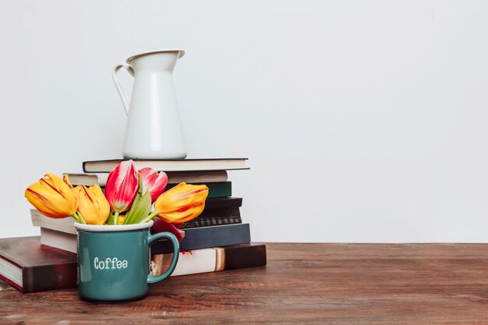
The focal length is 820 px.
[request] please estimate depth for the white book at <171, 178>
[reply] Approximately 109.8 cm
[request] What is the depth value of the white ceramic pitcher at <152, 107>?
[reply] Approximately 115.0 cm
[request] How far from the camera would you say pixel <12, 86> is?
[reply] Approximately 144.6 cm
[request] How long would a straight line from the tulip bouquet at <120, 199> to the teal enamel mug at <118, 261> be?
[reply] Approximately 7.2 cm
